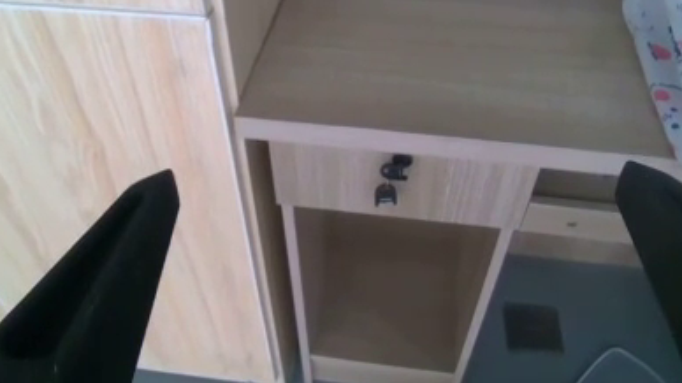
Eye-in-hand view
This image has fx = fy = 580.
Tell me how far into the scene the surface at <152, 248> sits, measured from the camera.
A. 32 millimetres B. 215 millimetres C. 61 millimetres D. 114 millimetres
D.
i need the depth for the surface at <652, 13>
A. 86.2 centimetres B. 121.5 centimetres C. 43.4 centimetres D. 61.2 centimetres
D.
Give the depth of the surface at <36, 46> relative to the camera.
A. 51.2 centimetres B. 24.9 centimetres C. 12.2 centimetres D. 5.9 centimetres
A.
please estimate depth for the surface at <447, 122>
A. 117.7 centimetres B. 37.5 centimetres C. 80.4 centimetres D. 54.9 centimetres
D.
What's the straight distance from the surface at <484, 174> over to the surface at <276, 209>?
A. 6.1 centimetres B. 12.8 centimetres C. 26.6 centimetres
C.
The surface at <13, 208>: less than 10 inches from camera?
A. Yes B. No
B.
